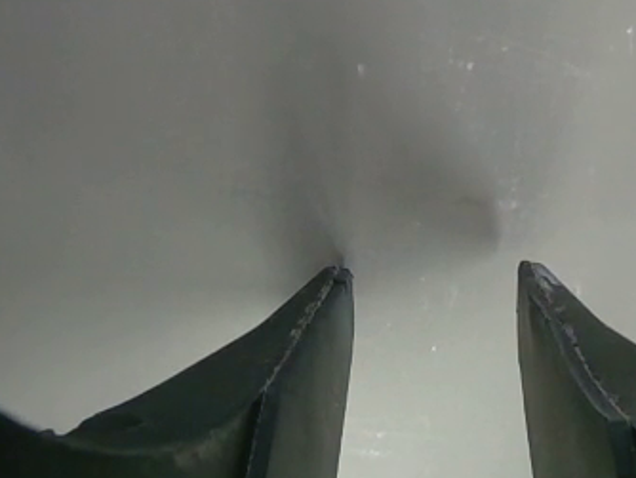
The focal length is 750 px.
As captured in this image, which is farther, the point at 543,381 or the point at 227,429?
the point at 543,381

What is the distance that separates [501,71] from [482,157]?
0.018 m

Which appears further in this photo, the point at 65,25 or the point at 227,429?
the point at 65,25

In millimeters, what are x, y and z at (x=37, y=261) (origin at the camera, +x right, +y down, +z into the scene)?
(-49, 4, 140)

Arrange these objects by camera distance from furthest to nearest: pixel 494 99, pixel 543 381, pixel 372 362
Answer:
pixel 372 362
pixel 494 99
pixel 543 381

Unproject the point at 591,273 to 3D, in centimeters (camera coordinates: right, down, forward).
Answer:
(6.2, 0.8, 16.3)

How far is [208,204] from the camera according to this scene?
13.9 cm

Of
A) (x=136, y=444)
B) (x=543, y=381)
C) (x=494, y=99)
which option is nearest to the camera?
(x=136, y=444)

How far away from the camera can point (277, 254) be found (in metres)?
0.147

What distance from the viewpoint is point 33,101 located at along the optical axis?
0.124 m

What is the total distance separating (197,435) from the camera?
73mm

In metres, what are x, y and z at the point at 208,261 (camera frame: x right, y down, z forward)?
(-0.020, 0.004, 0.145)

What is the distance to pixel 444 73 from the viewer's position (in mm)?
131

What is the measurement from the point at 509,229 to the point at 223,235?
0.058 metres

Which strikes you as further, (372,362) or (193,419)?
(372,362)

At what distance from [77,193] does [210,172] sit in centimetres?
2.2

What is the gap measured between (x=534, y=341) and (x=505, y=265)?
40 millimetres

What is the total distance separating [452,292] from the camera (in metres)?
0.159

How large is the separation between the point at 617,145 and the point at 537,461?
6.6 centimetres

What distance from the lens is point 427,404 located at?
6.94 inches

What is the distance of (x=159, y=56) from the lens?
0.401 ft

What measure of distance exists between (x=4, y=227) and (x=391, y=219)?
0.068 metres

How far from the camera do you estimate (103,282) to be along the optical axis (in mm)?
144
